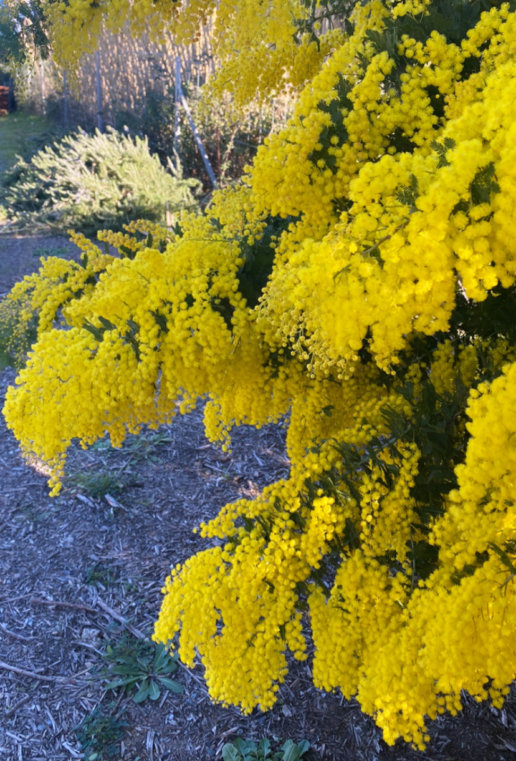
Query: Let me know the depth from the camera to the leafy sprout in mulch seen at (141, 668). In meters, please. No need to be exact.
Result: About 2.03 meters
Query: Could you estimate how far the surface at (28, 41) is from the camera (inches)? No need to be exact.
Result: About 60 inches
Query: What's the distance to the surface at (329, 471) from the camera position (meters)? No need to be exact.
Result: About 1.47 meters
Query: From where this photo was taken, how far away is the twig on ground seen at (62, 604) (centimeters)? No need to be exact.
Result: About 221 centimeters
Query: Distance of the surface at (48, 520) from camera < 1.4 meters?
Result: No
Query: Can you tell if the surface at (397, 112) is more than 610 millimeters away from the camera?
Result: Yes
